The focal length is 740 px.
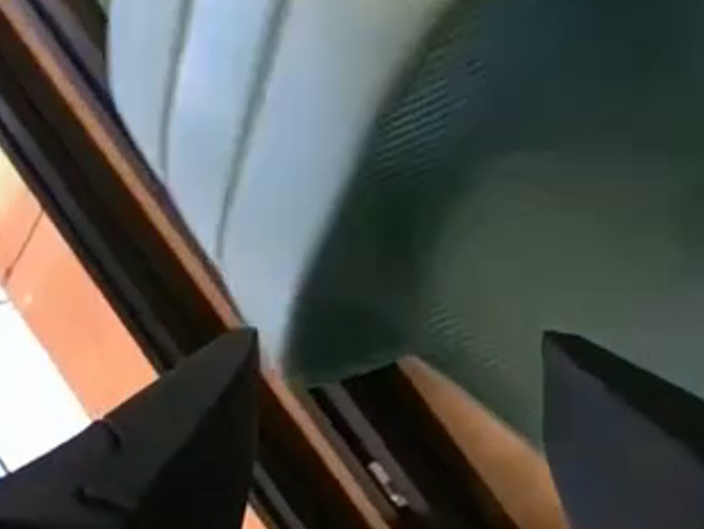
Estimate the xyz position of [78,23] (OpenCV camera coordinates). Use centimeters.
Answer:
(-7.6, -6.7, 20.0)

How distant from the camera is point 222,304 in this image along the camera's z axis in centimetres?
22.7

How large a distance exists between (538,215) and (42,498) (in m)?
0.083

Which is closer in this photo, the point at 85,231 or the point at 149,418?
the point at 149,418

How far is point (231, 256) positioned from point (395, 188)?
36 mm

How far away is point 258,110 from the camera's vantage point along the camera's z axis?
0.117 metres

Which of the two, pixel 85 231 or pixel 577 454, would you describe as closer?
pixel 577 454

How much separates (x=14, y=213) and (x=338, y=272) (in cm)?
22.5

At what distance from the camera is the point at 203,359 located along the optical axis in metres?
0.093

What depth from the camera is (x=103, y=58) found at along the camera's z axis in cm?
19.8

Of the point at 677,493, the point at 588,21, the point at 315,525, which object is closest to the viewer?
the point at 677,493

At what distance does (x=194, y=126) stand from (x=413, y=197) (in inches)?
1.75

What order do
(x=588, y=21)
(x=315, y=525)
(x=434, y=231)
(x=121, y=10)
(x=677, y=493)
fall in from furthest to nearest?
1. (x=315, y=525)
2. (x=121, y=10)
3. (x=434, y=231)
4. (x=588, y=21)
5. (x=677, y=493)

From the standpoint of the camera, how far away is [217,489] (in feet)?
0.260

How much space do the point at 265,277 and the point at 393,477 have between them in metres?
0.086

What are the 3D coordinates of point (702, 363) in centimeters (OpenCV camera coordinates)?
(5.5, 1.5, 11.6)

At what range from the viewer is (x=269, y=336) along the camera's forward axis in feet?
0.412

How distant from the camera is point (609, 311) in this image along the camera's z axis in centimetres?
12.1

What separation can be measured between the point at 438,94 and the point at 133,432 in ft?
0.189

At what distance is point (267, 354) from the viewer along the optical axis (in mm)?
129

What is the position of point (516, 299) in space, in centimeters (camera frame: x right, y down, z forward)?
(2.8, 0.6, 12.5)

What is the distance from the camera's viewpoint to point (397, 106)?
98 millimetres

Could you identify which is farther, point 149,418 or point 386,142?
point 386,142
